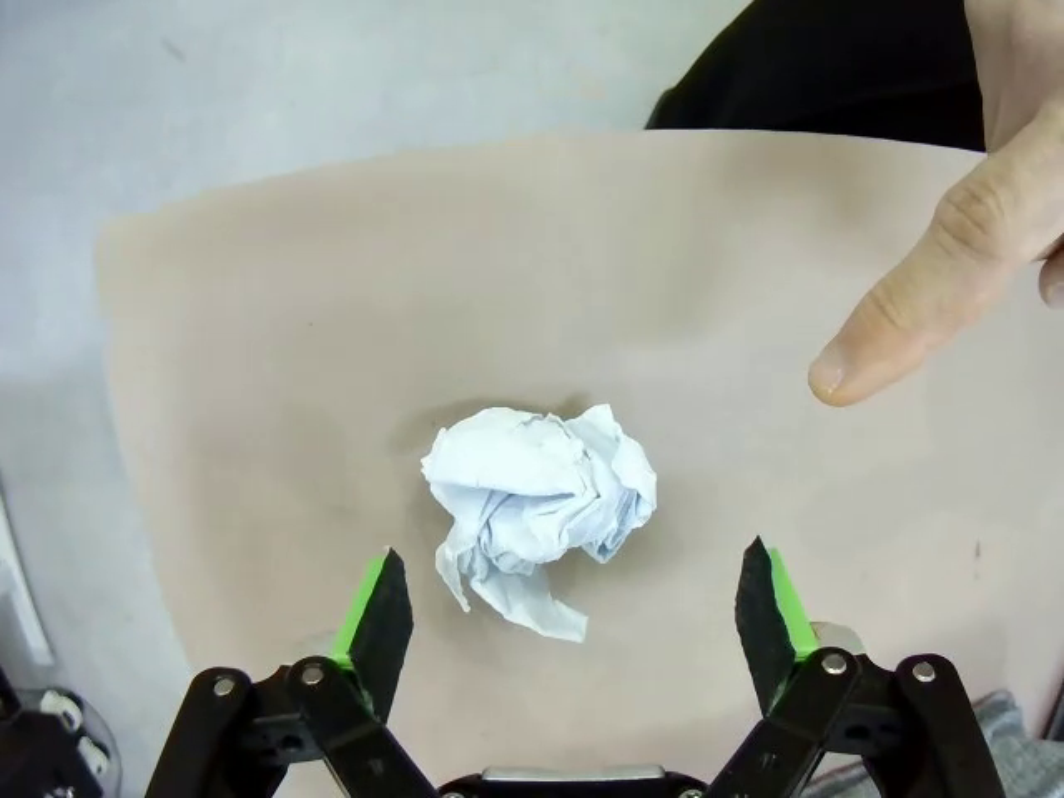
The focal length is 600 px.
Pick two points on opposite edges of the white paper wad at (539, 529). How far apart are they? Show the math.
True size: about 5.9 cm
Endpoints: (536, 413), (543, 636)
Size in the image = sqrt((543 - 536)^2 + (636 - 413)^2) = 223 px
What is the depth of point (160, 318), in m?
0.153
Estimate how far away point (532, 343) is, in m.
0.171
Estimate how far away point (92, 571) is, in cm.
99.4
